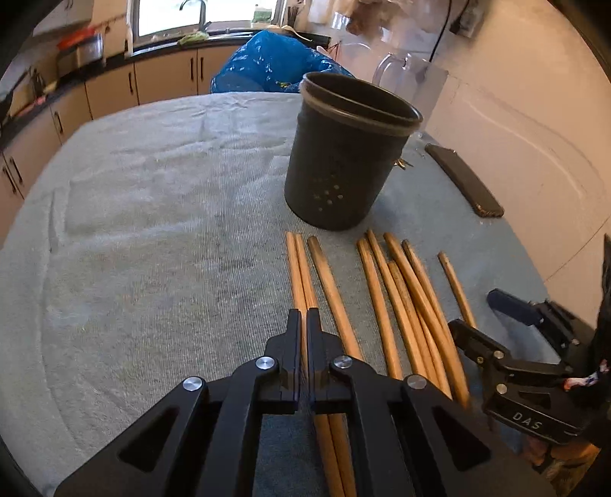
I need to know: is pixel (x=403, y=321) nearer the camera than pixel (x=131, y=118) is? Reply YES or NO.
YES
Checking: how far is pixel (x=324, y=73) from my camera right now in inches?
5.8 in
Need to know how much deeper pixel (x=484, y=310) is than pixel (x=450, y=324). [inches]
1.0 in
